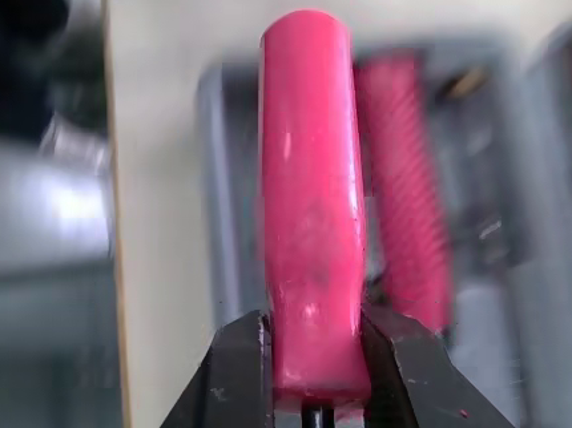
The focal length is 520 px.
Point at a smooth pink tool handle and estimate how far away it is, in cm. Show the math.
Position in the image: (307, 189)
Edge pixels: (261, 210), (364, 206)
Size in the image = sqrt((364 - 261)^2 + (210 - 206)^2) = 103 px
Physical size ≈ 1.9 cm
Depth = focal length * physical size / size in the image = 520 * 1.9 / 103 = 9.6 cm
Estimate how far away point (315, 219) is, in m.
0.09
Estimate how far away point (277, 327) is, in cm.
8.6
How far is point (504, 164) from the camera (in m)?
0.19
